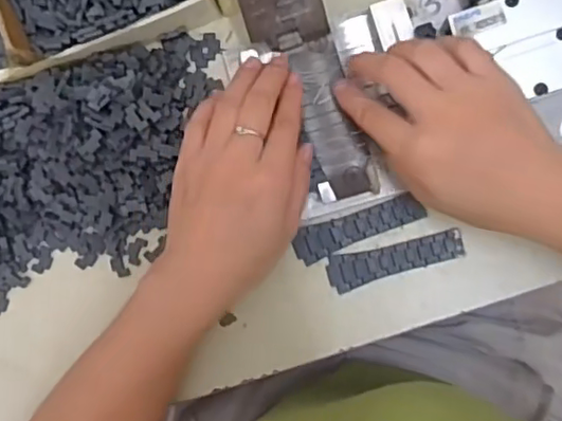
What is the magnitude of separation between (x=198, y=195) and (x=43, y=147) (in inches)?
4.37

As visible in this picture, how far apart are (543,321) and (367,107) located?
1.013 feet

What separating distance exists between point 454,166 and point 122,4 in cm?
22.4

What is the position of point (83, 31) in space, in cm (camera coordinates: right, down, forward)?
(-12.1, -11.0, 39.0)

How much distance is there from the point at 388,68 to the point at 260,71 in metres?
0.079

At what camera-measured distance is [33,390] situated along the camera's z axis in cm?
42.2

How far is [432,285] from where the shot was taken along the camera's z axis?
1.349ft

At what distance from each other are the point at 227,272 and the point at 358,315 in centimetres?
10.2

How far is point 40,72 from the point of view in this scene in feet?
1.310

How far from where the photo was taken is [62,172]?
40.4 cm

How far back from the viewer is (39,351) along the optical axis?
16.77 inches

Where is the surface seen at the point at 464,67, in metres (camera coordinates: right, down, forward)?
(0.096, -0.076, 0.344)

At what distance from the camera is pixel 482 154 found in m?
0.335

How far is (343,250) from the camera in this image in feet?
1.361

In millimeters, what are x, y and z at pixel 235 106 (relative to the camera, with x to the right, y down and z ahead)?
(-26, -60, 370)

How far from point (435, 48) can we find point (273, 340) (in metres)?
0.204

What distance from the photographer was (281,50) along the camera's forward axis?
1.308 ft

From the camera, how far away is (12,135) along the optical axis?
0.397 metres
